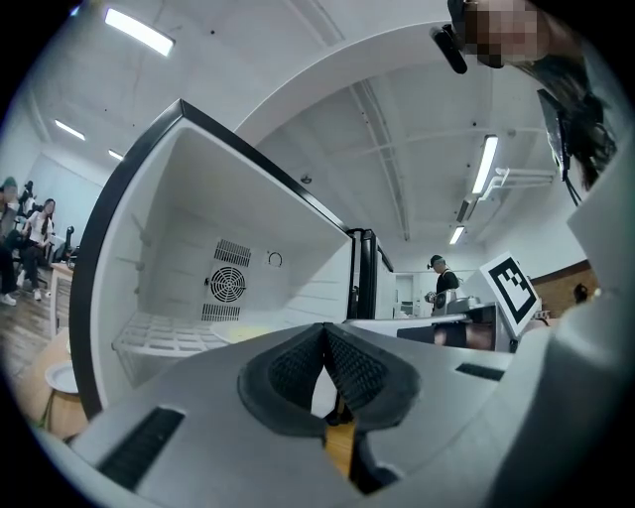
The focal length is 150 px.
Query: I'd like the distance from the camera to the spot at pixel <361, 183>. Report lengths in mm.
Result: roughly 2819 millimeters
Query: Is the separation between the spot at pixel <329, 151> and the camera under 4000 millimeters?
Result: yes
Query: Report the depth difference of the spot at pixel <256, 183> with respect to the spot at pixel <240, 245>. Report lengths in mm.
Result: roughly -152 millimeters
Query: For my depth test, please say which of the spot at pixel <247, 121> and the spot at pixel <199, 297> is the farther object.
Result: the spot at pixel <247, 121>
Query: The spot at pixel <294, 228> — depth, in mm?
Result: roughly 308 millimeters
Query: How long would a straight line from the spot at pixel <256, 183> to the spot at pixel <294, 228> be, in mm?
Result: roughly 137 millimeters
